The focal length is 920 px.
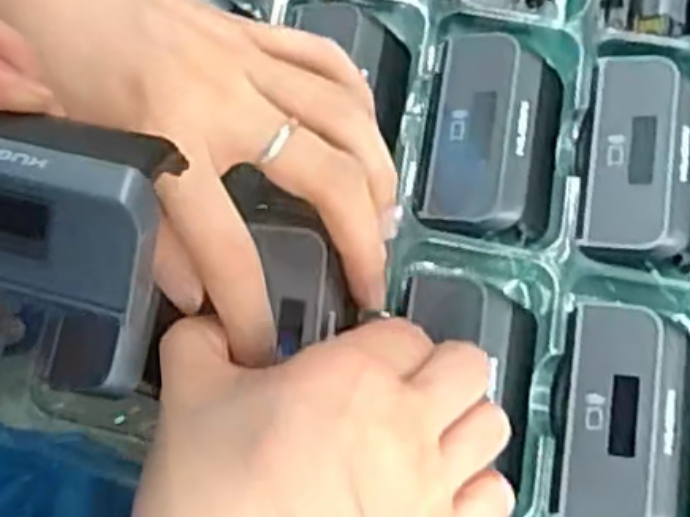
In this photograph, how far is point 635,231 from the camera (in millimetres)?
342

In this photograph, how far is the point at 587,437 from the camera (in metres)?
0.32

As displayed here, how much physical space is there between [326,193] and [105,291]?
0.10 meters

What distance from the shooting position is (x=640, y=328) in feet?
1.08

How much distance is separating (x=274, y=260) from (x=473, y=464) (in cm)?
8.9

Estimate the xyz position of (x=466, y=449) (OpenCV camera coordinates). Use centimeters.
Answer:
(3.3, 5.4, 27.7)

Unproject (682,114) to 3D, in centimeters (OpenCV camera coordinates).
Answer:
(11.8, -5.2, 35.0)

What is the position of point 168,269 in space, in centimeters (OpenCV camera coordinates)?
(-5.9, 0.4, 30.2)

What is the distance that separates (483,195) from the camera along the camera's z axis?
338 mm

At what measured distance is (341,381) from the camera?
0.25 m

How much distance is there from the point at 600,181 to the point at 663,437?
9.1 cm

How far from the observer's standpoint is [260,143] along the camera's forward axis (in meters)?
0.28

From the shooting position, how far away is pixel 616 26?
1.236ft

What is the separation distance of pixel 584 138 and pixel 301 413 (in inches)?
6.82

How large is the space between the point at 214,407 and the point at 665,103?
0.672 ft

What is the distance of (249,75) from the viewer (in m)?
0.29

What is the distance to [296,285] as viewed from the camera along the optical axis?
0.31m

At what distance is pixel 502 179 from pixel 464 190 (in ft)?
0.04
